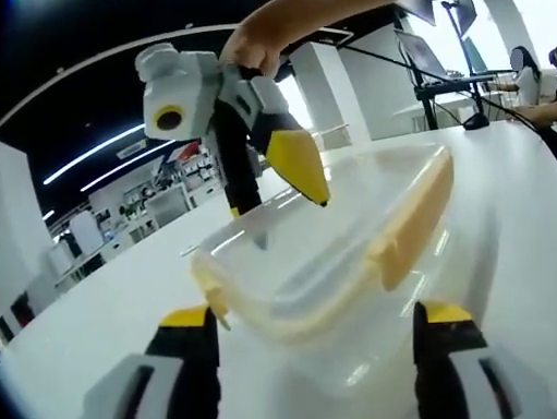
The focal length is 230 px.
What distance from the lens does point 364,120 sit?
4.278 m

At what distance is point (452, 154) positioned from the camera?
1.087 ft

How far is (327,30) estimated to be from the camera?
135.08 inches

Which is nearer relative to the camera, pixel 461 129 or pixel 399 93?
pixel 461 129

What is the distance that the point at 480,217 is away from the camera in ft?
0.522

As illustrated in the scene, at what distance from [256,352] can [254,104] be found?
0.175 m

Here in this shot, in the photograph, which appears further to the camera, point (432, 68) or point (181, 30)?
point (181, 30)

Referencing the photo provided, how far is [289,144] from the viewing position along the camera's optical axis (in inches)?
4.89

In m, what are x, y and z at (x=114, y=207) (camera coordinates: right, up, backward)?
(-4.089, -0.010, -4.652)

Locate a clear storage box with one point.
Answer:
[317, 266]

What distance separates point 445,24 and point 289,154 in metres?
4.868

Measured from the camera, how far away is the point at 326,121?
14.079ft

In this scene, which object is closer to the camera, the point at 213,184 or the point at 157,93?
the point at 157,93

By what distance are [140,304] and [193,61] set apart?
357 mm

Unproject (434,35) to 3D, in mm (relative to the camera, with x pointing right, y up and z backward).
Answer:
(2754, 3256, -2590)

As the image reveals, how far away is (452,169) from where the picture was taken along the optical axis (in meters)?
0.124

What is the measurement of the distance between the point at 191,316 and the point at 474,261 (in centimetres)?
19.0

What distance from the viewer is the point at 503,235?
0.403ft
